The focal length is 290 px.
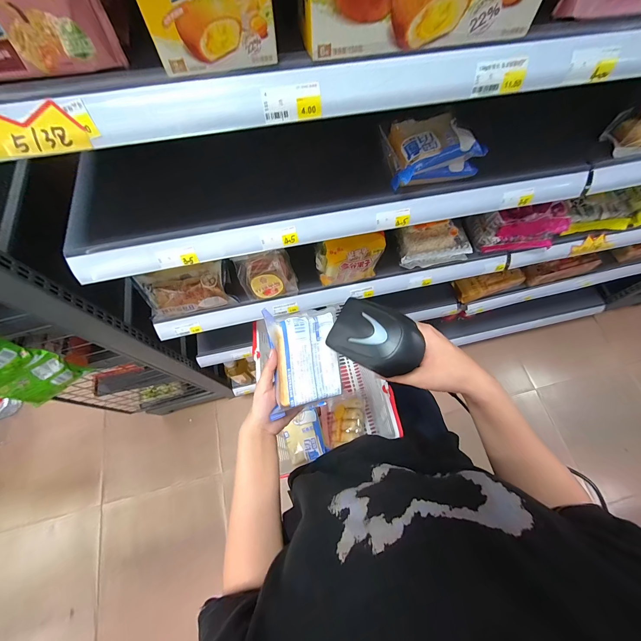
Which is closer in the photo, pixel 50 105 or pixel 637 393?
pixel 50 105

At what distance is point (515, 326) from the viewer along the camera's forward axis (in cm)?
158.7

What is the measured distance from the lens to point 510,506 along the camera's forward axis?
0.814 ft

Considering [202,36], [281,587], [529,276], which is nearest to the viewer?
[281,587]

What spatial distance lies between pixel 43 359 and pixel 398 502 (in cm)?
63.3

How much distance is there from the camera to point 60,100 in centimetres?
26.7

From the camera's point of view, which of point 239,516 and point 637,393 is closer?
point 239,516

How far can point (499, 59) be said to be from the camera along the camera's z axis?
1.022ft

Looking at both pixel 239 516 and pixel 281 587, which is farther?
pixel 239 516

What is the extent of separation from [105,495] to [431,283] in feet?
4.98

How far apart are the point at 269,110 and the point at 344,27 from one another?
0.323ft

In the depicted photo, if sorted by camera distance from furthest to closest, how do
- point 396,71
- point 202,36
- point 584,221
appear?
point 584,221, point 396,71, point 202,36

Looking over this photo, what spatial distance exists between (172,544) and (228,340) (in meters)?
0.88

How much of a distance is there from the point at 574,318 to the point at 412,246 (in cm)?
142.4

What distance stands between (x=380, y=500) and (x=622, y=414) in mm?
1887

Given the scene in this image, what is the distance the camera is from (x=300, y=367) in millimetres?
379

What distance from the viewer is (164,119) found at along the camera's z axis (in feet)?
0.97

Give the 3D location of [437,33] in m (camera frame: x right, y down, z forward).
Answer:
(0.116, -0.285, 0.290)

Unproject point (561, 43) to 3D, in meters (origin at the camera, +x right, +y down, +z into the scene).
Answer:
(0.262, -0.300, 0.316)

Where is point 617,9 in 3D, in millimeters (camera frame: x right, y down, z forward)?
(322, -337, 315)

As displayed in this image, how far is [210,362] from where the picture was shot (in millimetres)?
956

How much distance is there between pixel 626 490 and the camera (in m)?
1.37

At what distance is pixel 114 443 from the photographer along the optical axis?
1275mm
